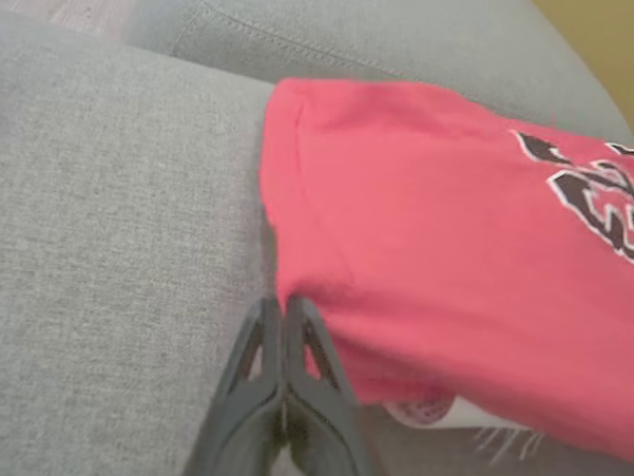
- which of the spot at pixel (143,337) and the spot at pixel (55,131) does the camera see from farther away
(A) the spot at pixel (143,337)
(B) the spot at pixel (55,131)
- B
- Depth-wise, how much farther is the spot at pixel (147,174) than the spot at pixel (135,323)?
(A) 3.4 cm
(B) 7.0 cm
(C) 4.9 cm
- C
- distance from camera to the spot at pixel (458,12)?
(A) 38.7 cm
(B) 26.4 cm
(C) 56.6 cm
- C
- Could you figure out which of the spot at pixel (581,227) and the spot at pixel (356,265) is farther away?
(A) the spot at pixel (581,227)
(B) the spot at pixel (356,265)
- A
